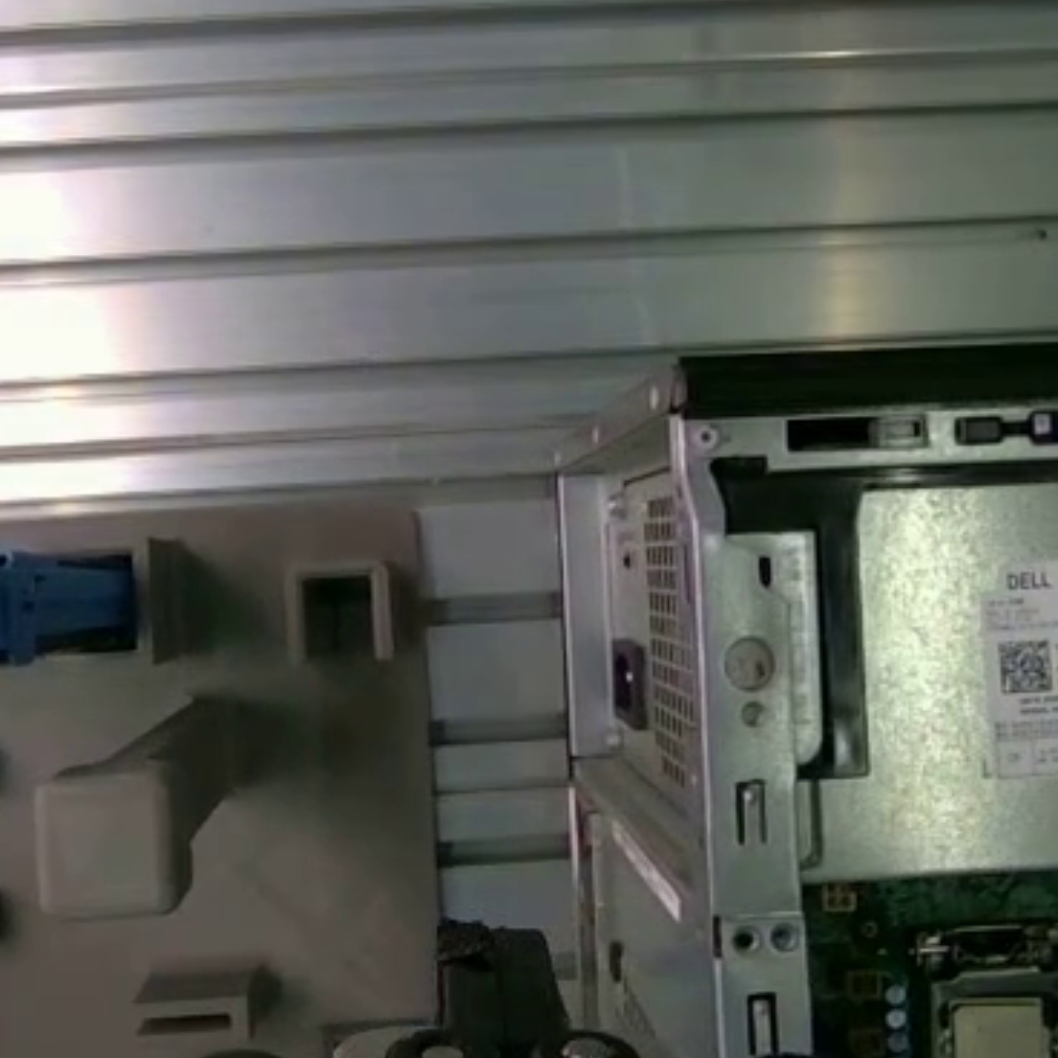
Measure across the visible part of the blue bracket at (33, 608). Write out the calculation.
Real size ≈ 2.3 cm
Opposite edges: (33, 556), (33, 659)
Apparent size = 659 - 556 = 103 px
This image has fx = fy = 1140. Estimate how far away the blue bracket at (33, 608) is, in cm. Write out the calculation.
Distance = focal length × real size / apparent size = 1140 × 2.3 / 103 = 25.5 cm
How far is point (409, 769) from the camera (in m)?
0.37
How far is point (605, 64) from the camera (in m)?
0.39
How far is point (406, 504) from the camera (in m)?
0.38
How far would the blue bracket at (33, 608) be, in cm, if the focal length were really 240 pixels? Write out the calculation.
Distance = focal length × real size / apparent size = 240 × 2.3 / 103 = 5.4 cm
